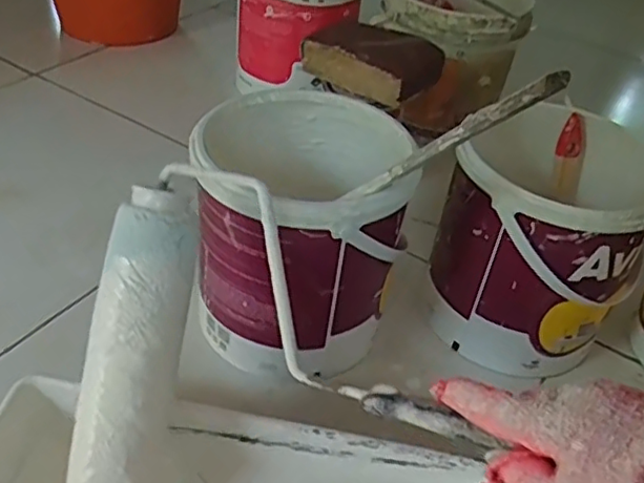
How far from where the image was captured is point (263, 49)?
0.928 m

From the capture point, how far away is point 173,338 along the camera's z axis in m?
0.415

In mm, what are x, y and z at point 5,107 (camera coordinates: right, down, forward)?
(-438, -185, 918)

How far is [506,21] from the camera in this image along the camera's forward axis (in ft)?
2.662

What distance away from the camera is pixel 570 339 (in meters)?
0.591

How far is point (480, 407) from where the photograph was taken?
0.347 metres

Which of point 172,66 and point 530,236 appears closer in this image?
point 530,236

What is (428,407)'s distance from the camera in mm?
367

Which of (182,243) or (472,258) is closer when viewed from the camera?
(182,243)

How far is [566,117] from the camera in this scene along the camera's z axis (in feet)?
2.063

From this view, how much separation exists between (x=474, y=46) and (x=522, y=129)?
0.690 feet

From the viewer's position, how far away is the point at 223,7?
1251 mm

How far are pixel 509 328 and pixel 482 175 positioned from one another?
145 millimetres

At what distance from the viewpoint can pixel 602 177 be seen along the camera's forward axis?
2.280 ft

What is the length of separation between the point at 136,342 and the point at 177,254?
5.8cm

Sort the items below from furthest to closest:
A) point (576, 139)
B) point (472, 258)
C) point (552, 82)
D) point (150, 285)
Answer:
point (576, 139)
point (472, 258)
point (150, 285)
point (552, 82)

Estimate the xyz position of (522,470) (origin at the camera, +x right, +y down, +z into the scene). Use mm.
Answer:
(102, 116, 336)

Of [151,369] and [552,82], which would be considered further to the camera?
[151,369]

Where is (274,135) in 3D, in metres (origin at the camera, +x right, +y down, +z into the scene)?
(-0.043, -0.097, 0.607)

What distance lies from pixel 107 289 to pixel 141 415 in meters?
0.080

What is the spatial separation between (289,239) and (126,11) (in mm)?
750

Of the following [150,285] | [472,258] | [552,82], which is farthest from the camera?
[472,258]

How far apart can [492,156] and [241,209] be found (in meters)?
0.339
